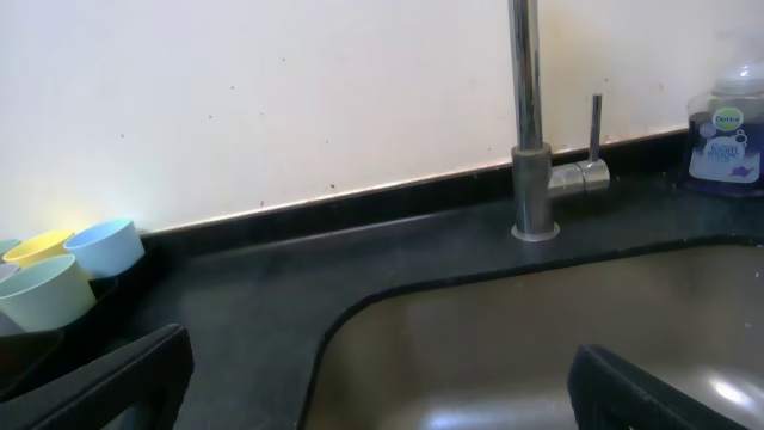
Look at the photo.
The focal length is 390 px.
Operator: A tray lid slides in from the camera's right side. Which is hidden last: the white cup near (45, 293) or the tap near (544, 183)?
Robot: The white cup.
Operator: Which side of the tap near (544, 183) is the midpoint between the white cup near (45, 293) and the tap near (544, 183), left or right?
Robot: Left.
